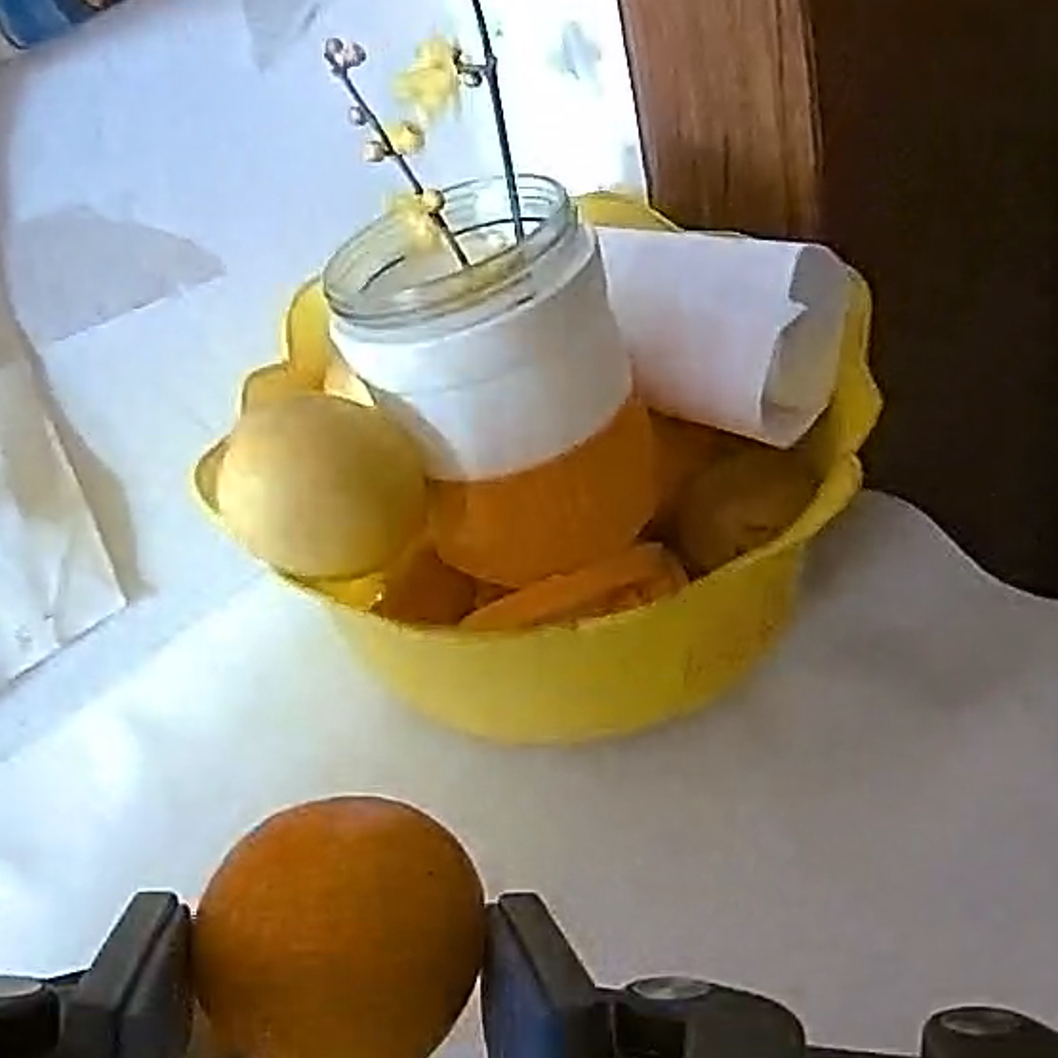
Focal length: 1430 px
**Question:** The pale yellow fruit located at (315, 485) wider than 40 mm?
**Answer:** Yes.

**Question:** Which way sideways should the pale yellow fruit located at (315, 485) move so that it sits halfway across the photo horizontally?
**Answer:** Right.

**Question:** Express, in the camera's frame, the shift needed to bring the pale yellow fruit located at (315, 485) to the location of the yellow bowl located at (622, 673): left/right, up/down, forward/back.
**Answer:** 95 mm to the right, 56 mm down, 25 mm forward.

